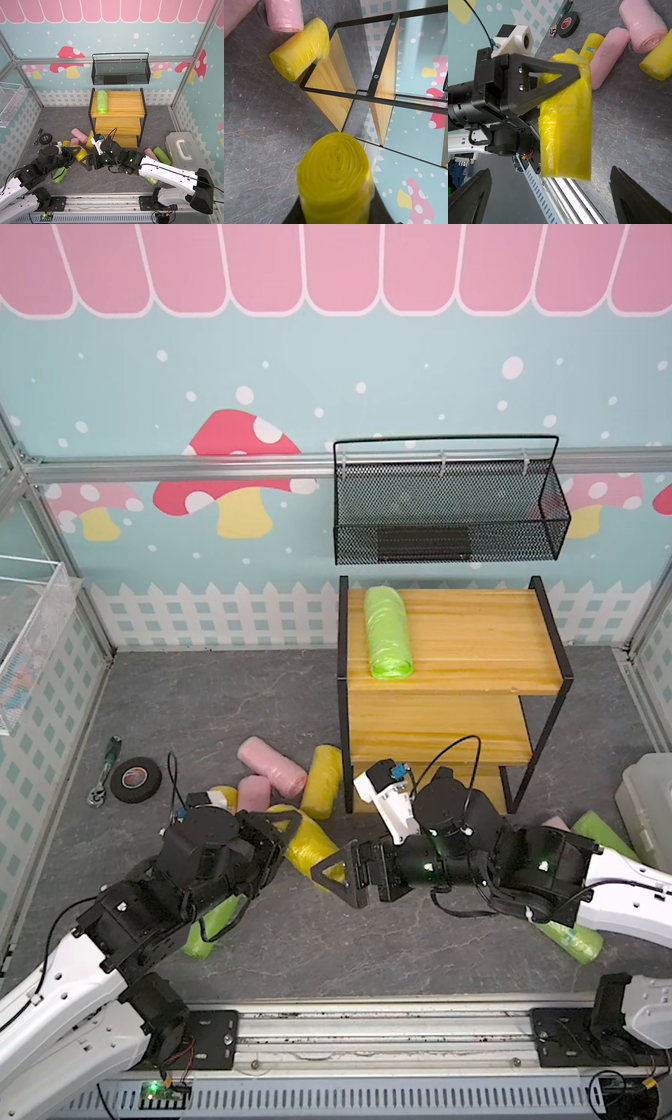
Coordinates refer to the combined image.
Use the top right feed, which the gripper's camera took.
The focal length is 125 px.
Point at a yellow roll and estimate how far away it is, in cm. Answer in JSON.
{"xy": [566, 126], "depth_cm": 11.6}
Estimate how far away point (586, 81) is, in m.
0.13
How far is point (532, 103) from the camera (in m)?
0.13
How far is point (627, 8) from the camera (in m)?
0.30
